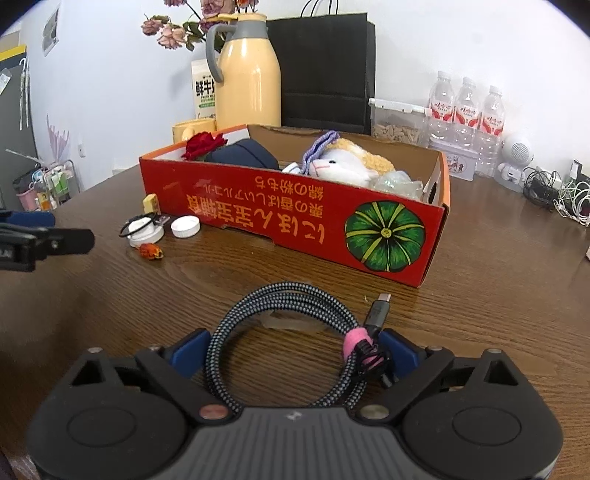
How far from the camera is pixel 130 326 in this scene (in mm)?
168

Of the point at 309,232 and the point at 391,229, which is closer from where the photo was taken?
the point at 391,229

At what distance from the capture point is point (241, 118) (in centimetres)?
47.1

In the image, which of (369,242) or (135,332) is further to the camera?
(369,242)

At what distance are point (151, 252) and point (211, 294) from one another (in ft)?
0.266

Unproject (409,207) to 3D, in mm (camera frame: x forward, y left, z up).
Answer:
(168, -75, 39)

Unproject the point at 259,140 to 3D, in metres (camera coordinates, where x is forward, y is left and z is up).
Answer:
(0.439, 0.063, 0.219)

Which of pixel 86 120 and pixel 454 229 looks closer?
pixel 454 229

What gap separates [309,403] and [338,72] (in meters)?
0.594

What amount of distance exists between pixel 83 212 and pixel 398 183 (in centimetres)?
44.3

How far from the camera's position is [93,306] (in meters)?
0.180

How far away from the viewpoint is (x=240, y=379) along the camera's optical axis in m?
0.142

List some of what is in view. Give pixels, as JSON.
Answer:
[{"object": "coiled braided cable", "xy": [258, 299]}]

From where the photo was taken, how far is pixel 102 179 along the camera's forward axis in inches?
47.35

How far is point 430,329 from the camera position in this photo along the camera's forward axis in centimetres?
17.0

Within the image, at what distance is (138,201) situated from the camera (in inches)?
13.62

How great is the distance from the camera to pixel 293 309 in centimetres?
14.6

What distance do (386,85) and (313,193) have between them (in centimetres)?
55.0
